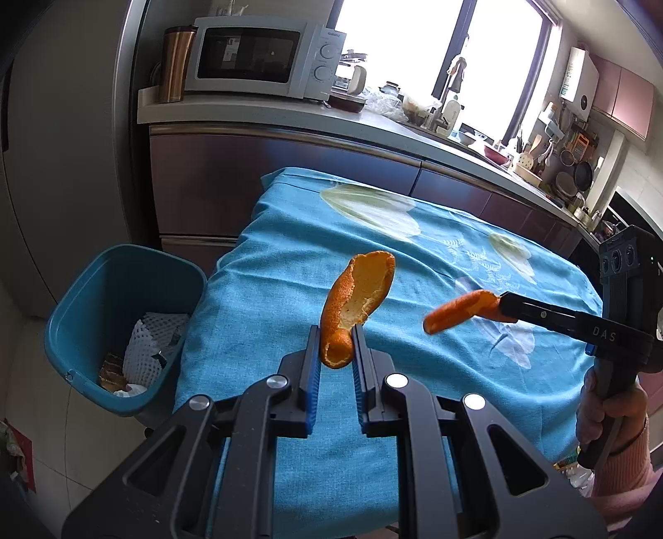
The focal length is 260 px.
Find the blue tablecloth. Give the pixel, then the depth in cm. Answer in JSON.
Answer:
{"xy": [257, 315], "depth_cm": 18.8}

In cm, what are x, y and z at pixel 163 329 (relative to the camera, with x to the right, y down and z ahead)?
(-23.0, 8.3, 28.0)

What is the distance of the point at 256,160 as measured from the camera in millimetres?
548

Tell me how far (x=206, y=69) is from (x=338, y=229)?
664 millimetres

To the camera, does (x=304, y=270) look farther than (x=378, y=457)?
Yes

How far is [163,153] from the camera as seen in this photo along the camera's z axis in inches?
18.25

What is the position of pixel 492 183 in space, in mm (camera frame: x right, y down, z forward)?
(563, -299, 747)

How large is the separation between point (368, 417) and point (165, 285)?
32.2 centimetres

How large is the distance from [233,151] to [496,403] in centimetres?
64.6

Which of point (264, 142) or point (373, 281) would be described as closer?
point (373, 281)

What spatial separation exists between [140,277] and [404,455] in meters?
0.367

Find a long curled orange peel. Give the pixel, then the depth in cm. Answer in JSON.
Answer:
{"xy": [356, 299], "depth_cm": 13.2}

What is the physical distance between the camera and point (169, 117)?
1.342 feet

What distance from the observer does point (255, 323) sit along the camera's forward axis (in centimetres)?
18.2

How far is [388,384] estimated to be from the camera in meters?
0.077

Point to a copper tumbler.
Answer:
(176, 62)

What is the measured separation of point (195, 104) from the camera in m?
0.413

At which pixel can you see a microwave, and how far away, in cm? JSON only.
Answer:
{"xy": [257, 54], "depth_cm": 49.6}

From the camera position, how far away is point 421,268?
29.3cm

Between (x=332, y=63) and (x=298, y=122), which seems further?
(x=332, y=63)

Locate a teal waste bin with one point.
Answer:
(104, 299)

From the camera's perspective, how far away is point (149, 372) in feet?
0.758
